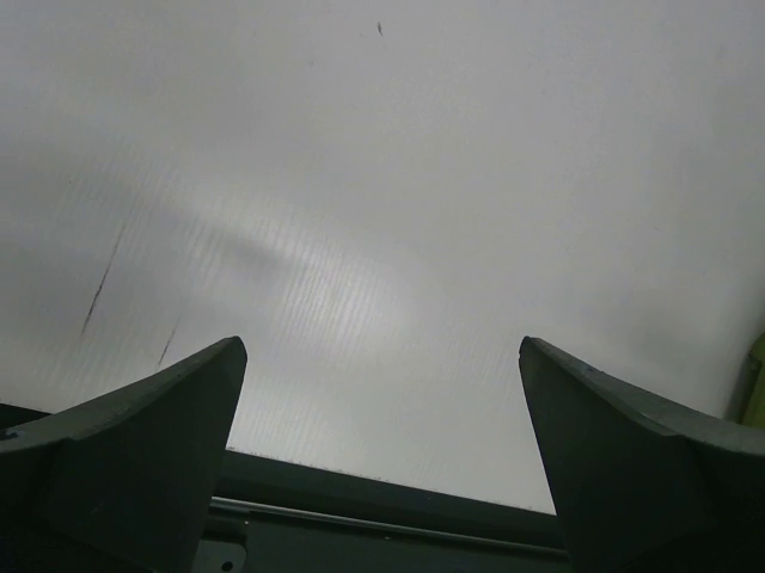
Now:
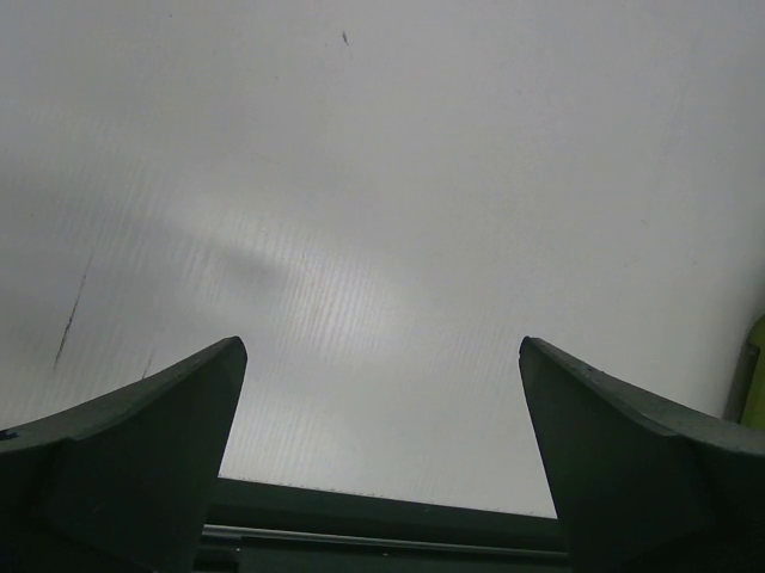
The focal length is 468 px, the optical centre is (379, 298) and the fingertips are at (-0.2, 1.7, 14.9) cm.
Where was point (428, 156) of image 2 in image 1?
[450, 153]
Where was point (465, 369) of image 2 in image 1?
[470, 365]
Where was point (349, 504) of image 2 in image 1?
[354, 487]
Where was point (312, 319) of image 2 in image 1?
[319, 309]
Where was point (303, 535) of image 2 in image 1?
[309, 514]
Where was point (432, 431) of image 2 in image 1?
[437, 422]
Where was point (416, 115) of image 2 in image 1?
[442, 111]
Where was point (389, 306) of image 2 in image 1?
[395, 300]
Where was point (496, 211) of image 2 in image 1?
[512, 212]
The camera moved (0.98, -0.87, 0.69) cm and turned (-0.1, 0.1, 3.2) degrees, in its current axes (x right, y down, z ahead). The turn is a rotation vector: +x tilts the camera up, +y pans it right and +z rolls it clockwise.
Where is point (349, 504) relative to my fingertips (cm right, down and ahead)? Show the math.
Same point in image 1: (354, 487)
Lens distortion: small
With the camera's turn undone = (354, 487) rotated by (0.1, -0.1, -3.2) degrees = (364, 487)
Disparity in y = 487 - 504 = -17 px
Pixels from centre = 487 - 298 = 189 px
Depth = (focal length * move down - pixels from centre * move ahead) / disparity = (468 * (-0.87) - 189 * 0.69) / (-17) = (-407.16 - 130.41) / (-17) = -537.57 / (-17) = 31.6 cm
Right of the camera = (x - centre x) * depth / focal length = (349 - 379) * 31.6 / 468 = -2.0 cm
Down from the camera = (y - centre y) * depth / focal length = (504 - 298) * 31.6 / 468 = 13.9 cm
From the fingertips = (right, down, depth) - fingertips = (-2.0, 13.9, 31.6) - (-0.2, 1.7, 14.9) = (-1.8, 12.2, 16.7) cm
Is that point where the fingertips would close? no
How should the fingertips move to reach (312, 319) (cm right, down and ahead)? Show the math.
Same point in image 1: (319, 309)
Lens distortion: small
With the camera's turn undone = (319, 309) rotated by (0.1, -0.1, -3.2) degrees = (319, 312)
Disparity in x = 319 - 312 = 7 px, too small to triangulate
Depth: about 28.2 cm
Right of the camera = (x - centre x) * depth / focal length = (312 - 379) * 28.2 / 468 = -4.0 cm
Down from the camera = (y - centre y) * depth / focal length = (319 - 298) * 28.2 / 468 = 1.3 cm
From the fingertips = (right, down, depth) - fingertips = (-4.0, 1.3, 28.2) - (-0.2, 1.7, 14.9) = (-3.8, -0.4, 13.3) cm
Is that point where the fingertips would close? no
